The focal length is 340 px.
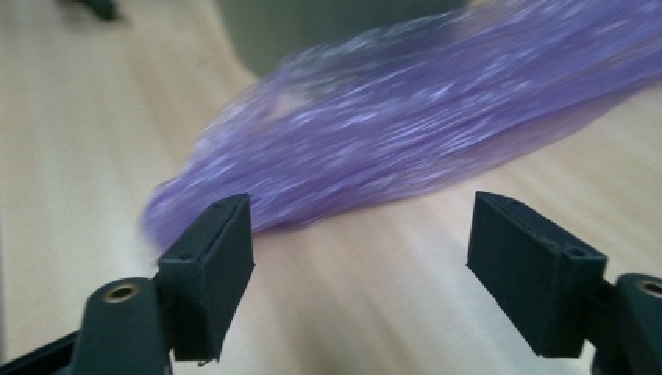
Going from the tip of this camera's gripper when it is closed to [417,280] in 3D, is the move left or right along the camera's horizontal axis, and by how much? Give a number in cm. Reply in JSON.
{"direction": "right", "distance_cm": 2.8}

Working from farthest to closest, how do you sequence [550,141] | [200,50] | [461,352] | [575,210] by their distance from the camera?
[200,50] > [550,141] > [575,210] > [461,352]

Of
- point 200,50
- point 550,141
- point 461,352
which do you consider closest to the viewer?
point 461,352

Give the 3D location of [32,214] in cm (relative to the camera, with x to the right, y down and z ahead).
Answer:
(-14.4, 1.3, 16.3)

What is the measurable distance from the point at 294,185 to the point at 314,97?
60mm

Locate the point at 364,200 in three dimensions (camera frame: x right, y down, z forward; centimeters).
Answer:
(1.7, 0.6, 16.6)

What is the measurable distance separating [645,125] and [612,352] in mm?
200

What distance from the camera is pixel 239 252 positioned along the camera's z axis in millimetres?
88

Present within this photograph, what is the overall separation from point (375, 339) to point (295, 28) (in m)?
0.152

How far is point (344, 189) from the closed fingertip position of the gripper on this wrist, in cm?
5.8

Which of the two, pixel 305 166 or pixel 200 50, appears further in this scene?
pixel 200 50

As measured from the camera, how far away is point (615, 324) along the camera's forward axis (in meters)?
0.062

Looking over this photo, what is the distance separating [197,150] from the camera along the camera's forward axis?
0.185 metres

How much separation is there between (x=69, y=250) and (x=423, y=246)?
6.32 inches

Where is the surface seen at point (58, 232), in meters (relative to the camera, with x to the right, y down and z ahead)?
(-0.127, 0.020, 0.158)

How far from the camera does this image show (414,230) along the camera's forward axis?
157 millimetres

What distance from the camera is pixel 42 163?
0.182 m

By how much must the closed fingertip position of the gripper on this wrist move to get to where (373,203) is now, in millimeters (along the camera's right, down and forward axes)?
(13, -1, 53)

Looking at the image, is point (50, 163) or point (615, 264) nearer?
point (615, 264)

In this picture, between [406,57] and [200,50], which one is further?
[200,50]

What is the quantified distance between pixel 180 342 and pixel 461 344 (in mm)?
105

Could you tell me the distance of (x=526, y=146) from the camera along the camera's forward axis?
187 mm

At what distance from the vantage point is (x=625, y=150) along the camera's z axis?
0.610ft

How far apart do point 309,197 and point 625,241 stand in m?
0.147

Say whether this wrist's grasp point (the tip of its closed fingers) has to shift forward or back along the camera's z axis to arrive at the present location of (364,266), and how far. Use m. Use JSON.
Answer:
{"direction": "forward", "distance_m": 0.035}

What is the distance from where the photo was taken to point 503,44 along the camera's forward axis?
217 mm

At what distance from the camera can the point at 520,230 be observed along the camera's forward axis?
79 millimetres
